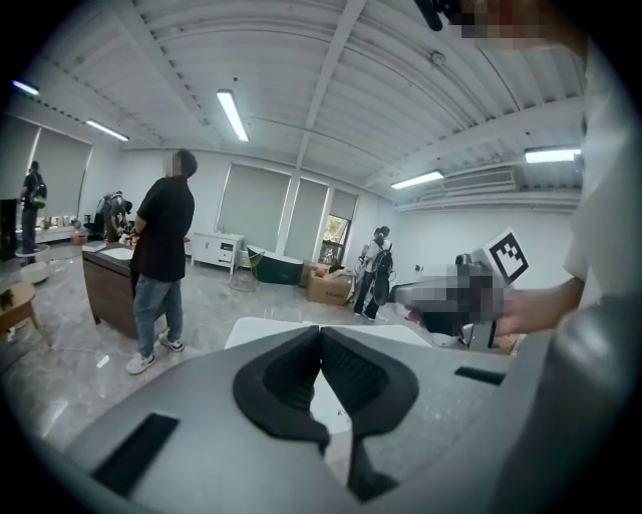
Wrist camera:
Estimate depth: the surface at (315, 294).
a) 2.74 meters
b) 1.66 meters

a

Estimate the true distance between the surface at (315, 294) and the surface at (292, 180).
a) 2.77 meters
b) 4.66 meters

a

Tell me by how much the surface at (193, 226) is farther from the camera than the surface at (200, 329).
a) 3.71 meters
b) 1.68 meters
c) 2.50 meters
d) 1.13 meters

b

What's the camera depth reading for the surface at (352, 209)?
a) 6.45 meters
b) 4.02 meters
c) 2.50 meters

b

